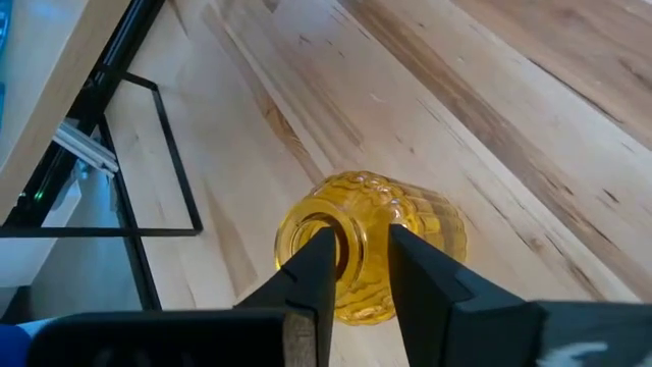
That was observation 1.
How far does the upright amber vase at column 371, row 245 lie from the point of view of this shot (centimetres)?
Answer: 10.0 cm
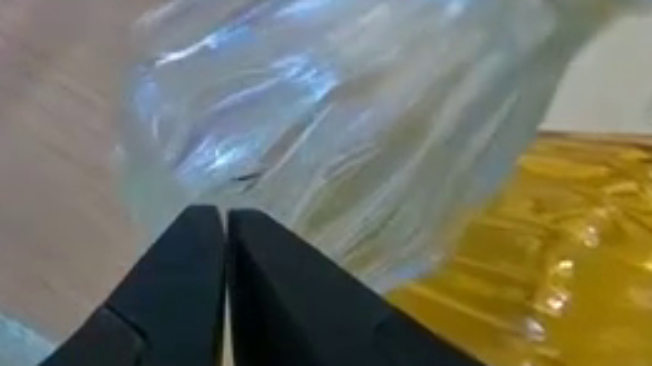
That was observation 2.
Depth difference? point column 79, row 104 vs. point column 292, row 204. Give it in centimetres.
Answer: 5.2 cm
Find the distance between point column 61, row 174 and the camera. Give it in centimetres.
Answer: 16.4 cm
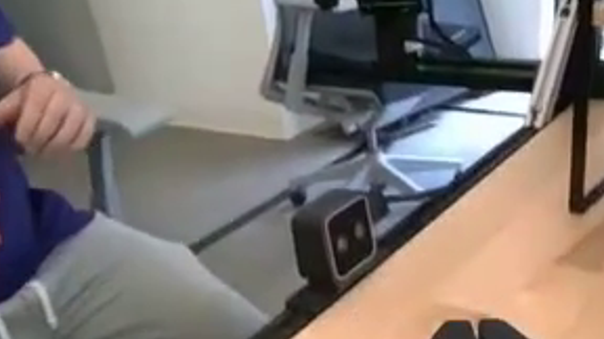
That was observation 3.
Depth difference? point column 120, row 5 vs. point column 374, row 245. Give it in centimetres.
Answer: 274.5 cm
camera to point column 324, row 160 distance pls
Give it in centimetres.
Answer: 281.6 cm
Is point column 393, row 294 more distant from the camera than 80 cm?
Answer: no
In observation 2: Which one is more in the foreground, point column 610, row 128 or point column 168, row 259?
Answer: point column 168, row 259
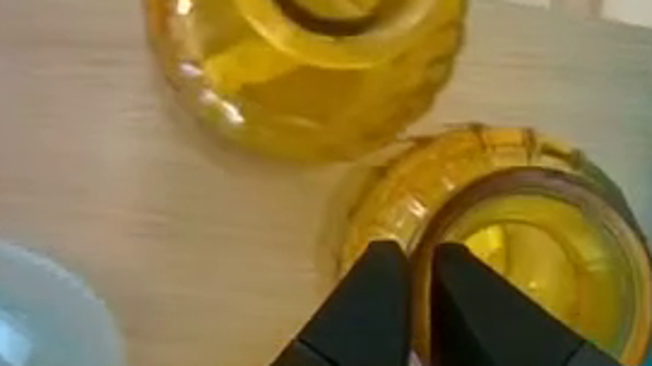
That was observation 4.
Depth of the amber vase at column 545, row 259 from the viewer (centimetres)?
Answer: 11.6 cm
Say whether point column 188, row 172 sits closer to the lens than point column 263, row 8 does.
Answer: no
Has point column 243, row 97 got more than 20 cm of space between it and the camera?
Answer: no
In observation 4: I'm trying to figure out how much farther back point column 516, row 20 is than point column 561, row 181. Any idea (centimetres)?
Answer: 11.4 cm
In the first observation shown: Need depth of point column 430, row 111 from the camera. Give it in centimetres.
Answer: 19.5 cm
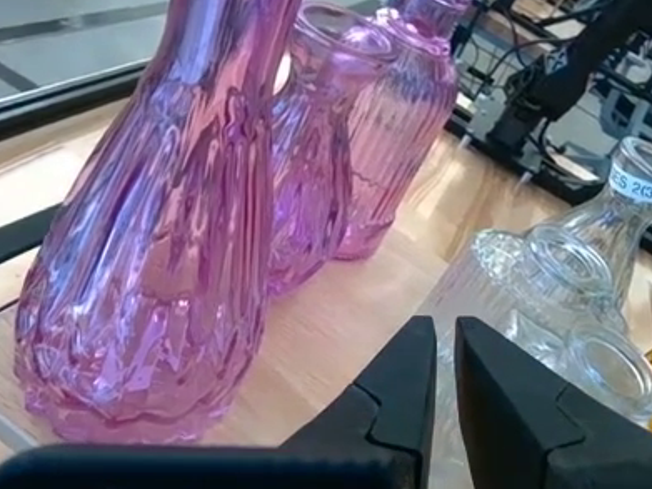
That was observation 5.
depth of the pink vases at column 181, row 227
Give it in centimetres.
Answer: 13.3 cm
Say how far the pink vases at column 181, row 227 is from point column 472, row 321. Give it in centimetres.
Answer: 7.2 cm
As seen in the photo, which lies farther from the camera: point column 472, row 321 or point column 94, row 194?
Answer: point column 94, row 194
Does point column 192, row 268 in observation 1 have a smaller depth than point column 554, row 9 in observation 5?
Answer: yes
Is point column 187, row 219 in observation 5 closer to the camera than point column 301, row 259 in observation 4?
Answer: yes
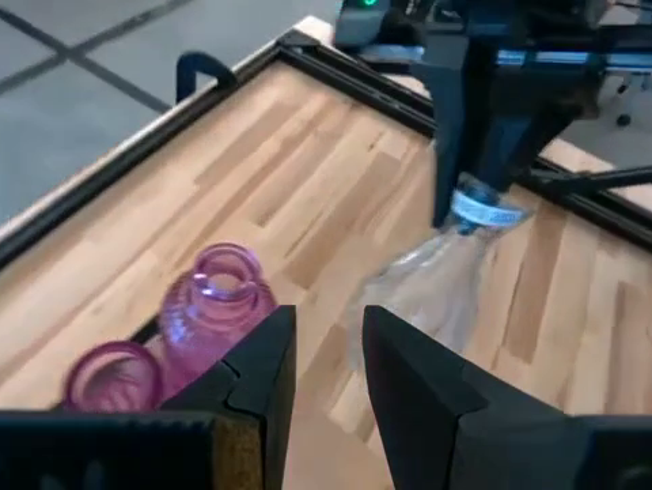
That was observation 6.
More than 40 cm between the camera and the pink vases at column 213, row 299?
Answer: no
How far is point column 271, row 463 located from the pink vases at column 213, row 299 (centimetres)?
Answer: 12.7 cm
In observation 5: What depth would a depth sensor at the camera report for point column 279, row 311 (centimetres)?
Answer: 22.9 cm
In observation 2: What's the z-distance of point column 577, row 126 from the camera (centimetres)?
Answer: 39.1 cm
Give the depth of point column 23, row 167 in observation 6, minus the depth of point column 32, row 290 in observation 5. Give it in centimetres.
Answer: 135.4 cm
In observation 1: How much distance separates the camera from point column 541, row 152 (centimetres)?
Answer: 16.1 cm
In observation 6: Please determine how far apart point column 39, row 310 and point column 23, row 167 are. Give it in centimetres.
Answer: 139.9 cm
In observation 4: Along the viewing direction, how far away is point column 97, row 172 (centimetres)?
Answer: 20.4 cm
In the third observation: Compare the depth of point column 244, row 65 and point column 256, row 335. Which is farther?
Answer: point column 244, row 65
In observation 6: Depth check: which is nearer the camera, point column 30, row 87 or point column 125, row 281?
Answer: point column 125, row 281
